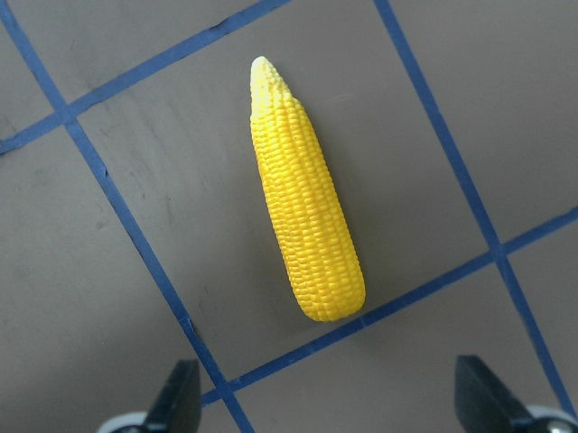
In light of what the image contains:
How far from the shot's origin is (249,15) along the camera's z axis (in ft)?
0.975

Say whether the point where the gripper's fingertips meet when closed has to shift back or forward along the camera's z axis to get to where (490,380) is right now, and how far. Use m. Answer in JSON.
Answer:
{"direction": "back", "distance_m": 0.035}

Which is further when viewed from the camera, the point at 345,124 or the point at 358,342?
the point at 358,342

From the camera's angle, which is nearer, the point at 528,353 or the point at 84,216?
the point at 84,216

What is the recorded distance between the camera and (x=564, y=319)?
0.330 metres

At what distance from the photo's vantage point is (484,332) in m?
0.329

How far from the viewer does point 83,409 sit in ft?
1.078

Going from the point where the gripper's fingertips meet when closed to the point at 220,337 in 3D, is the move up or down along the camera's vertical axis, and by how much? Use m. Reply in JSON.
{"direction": "down", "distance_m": 0.036}

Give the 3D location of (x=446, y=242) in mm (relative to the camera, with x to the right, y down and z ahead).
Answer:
(118, 20, 320)

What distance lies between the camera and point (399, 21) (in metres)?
0.300

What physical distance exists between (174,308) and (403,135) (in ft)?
0.711

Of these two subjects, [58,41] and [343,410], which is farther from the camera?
[343,410]

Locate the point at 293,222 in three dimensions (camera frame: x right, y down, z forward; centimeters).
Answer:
(0.1, 0.4, 27.1)

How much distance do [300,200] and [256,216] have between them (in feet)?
0.189

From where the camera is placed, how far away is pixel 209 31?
0.297 m

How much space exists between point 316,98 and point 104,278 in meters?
0.209

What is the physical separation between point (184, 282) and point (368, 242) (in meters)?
0.143

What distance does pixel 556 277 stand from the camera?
0.325 m

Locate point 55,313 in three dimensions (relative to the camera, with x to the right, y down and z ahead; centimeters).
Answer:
(-18.2, 7.5, 31.9)

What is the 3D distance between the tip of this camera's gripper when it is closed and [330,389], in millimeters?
190

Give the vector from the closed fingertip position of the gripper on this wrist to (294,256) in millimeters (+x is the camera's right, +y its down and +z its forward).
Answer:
(-11, -31, 118)

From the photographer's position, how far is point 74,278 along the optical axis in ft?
1.036

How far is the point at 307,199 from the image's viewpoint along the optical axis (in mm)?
268

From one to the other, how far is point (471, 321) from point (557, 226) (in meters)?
0.098

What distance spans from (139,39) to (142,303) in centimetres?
19.4
